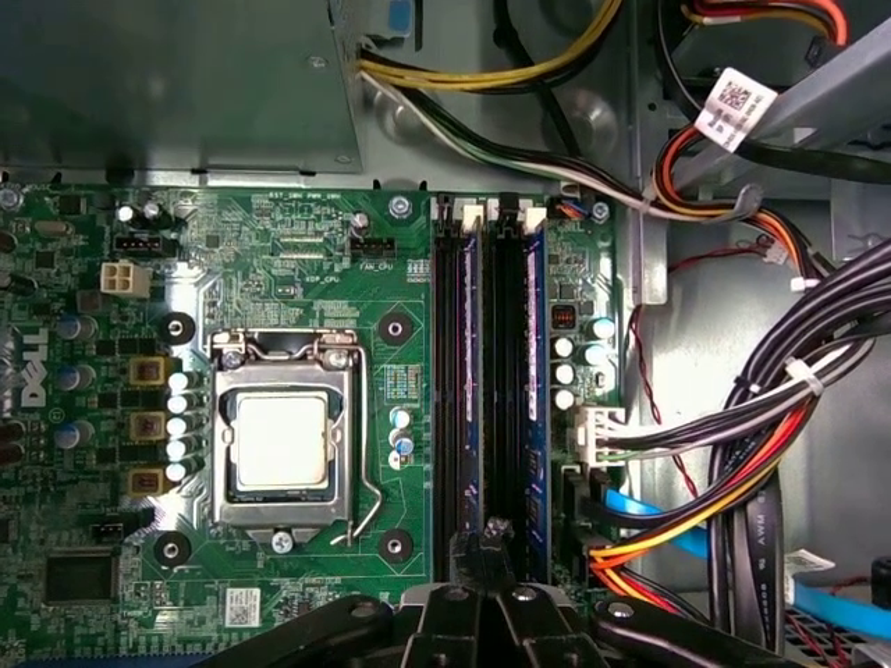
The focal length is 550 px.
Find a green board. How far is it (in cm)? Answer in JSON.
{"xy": [265, 260], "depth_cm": 19.3}
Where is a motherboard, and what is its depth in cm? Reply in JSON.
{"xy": [270, 390], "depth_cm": 18.6}
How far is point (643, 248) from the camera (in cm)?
20.8
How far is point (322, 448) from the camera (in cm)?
18.6
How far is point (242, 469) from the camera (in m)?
0.18
